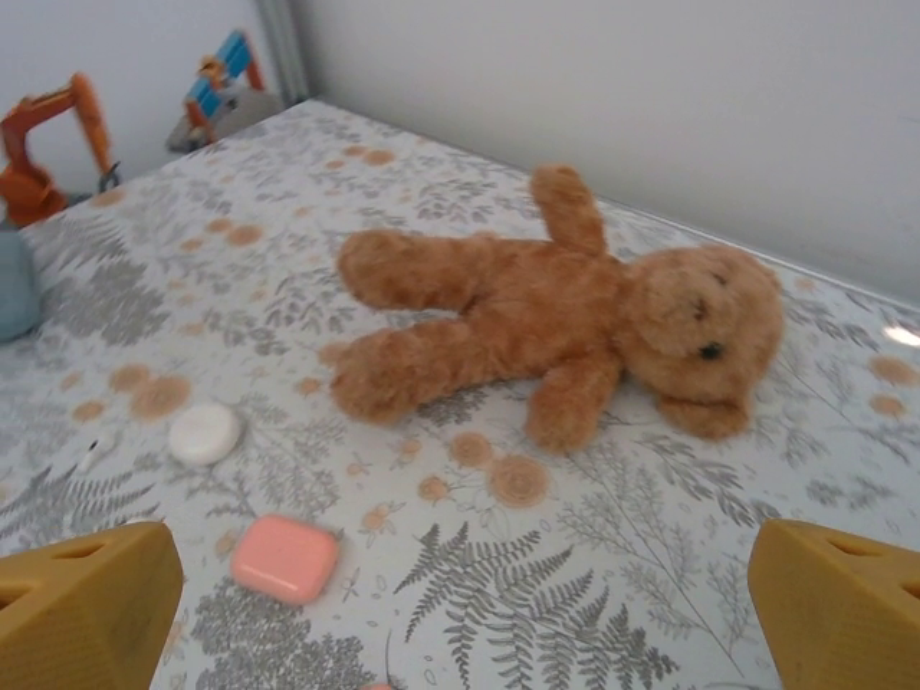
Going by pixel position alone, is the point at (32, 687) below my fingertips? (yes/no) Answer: Yes.
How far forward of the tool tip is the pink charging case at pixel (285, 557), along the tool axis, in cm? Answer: 17.2
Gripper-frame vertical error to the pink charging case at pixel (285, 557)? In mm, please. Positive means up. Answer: -186
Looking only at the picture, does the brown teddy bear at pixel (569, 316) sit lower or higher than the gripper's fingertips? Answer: Higher.
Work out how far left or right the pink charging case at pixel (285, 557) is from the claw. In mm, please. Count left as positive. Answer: 104
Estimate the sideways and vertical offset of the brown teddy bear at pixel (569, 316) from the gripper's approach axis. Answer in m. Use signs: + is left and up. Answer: [-0.074, -0.085]
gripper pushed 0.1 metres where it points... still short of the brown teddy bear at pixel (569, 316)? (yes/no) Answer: Yes.
